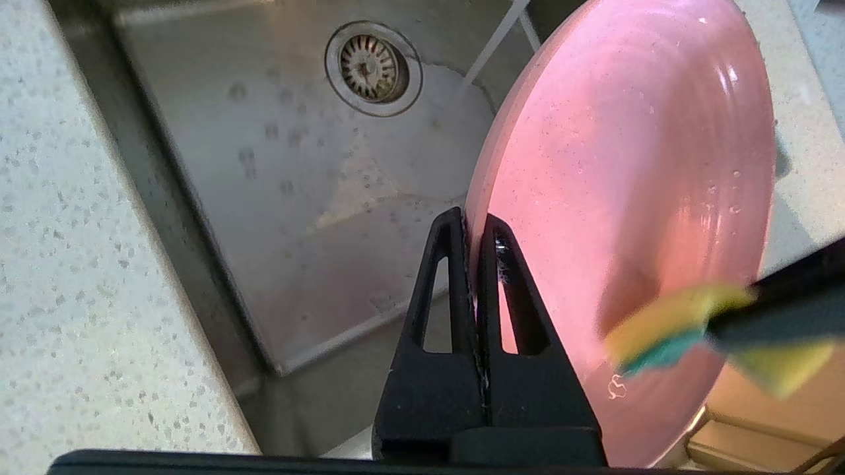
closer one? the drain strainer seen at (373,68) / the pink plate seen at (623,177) pink plate
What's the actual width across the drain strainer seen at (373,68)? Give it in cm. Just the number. 10.9
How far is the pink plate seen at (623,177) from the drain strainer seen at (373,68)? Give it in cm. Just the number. 36.5
